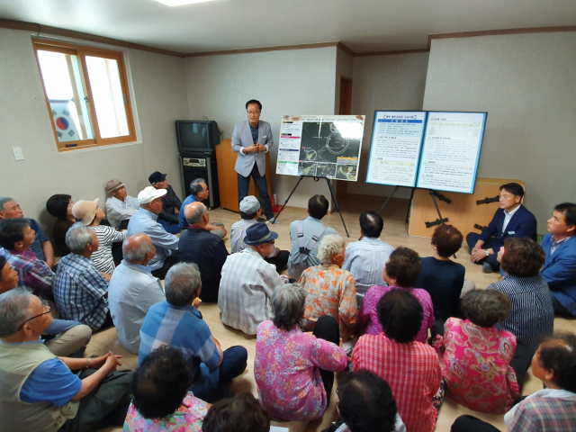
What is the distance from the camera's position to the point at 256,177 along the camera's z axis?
4.80m

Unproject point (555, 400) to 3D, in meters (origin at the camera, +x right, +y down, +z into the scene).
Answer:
(0.95, 0.66, 1.13)

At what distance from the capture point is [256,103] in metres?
4.47

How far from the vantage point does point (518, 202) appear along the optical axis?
126 inches

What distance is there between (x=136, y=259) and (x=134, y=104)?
340 cm

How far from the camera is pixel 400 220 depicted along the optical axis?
4855 millimetres

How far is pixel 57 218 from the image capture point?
11.8ft

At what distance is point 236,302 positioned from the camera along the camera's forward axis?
2.26 meters

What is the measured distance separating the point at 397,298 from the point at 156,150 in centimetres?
462

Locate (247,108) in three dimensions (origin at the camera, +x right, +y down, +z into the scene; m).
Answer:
(-0.56, -1.52, 4.46)

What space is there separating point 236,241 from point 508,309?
2093 millimetres

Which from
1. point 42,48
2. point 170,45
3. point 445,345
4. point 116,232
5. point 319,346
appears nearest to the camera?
point 319,346

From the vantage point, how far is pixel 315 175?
4355 mm

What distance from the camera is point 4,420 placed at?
1368mm

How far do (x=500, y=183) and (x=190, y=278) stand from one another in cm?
381

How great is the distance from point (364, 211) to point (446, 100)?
197 centimetres

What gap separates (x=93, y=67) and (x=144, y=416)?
14.6 feet

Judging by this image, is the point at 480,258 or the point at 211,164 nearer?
the point at 480,258

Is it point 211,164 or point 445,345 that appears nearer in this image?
point 445,345

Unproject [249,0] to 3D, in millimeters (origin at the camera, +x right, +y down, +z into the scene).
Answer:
(-316, -1781, 2615)

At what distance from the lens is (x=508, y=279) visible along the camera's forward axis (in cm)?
187

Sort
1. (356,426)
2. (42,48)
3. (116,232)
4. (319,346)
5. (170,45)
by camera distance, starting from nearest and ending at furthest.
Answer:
(356,426)
(319,346)
(116,232)
(42,48)
(170,45)

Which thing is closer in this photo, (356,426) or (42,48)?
(356,426)
